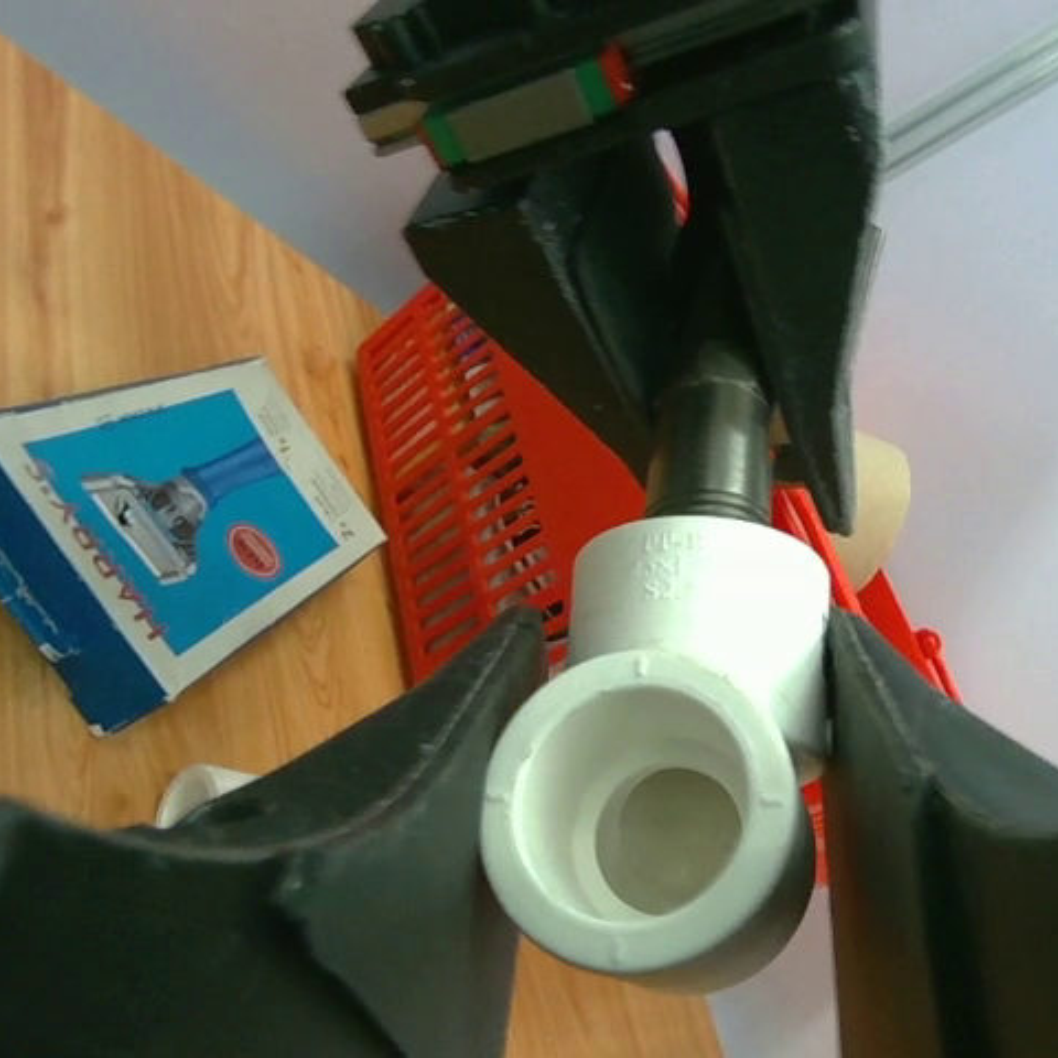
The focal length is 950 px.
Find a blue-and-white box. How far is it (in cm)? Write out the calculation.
Position in the image: (153, 512)
Edge pixels: (64, 399), (244, 642)
Apparent size = √((244 - 64)² + (642 - 399)²) = 302 px
True size ≈ 11.1 cm
Distance = focal length × true size / apparent size = 950 × 11.1 / 302 = 34.9 cm
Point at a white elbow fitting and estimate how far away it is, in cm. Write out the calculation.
Position in the image: (644, 825)
Edge pixels: (635, 980), (679, 517)
Apparent size = √((679 - 635)² + (980 - 517)²) = 465 px
True size ≈ 5.5 cm
Distance = focal length × true size / apparent size = 950 × 5.5 / 465 = 11.2 cm
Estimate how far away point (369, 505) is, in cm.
56.8
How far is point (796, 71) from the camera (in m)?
0.114
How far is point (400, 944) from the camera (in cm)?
8.0
